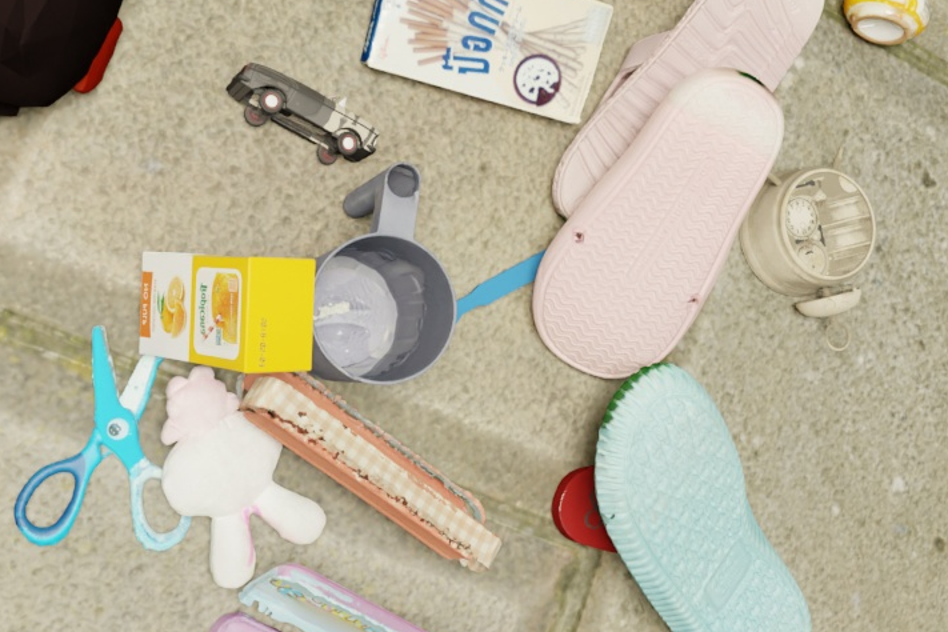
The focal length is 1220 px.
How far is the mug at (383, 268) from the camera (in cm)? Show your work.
Edges: (393, 165), (383, 383)
Physical size across the line of sight ~ 12.7 cm
Size in pixels = sqrt((393 - 383)**2 + (383 - 165)**2) = 218 px
Depth = focal length * physical size / size in pixels = 1220 * 12.7 / 218 = 71.1 cm
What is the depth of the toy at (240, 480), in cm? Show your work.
Edges: (193, 368), (303, 545)
Physical size across the line of sight ~ 12.0 cm
Size in pixels = sqrt((303 - 193)**2 + (545 - 368)**2) = 208 px
Depth = focal length * physical size / size in pixels = 1220 * 12.0 / 208 = 70.4 cm
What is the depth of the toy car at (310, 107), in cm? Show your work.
Edges: (231, 78), (371, 154)
Physical size across the line of sight ~ 9.6 cm
Size in pixels = sqrt((371 - 231)**2 + (154 - 78)**2) = 159 px
Depth = focal length * physical size / size in pixels = 1220 * 9.6 / 159 = 73.7 cm
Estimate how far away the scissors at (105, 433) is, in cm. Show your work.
Edges: (148, 356), (148, 550)
Physical size across the line of sight ~ 11.0 cm
Size in pixels = 550 - 356 = 194 px
Depth = focal length * physical size / size in pixels = 1220 * 11.0 / 194 = 69.2 cm
